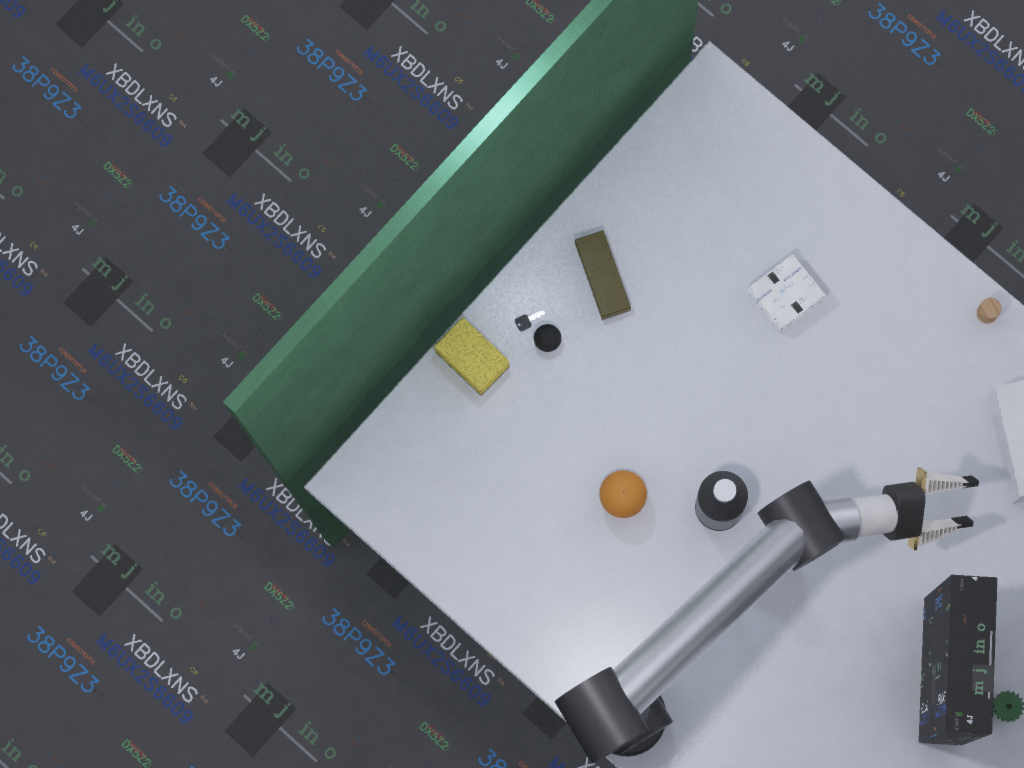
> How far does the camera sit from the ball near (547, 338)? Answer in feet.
13.0
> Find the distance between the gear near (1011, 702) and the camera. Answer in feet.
12.7
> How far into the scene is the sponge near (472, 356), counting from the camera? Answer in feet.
13.0
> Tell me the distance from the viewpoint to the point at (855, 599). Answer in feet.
12.9
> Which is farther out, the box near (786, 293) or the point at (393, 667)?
point at (393, 667)
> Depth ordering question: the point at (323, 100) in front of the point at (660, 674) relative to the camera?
no
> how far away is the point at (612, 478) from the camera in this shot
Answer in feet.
12.8
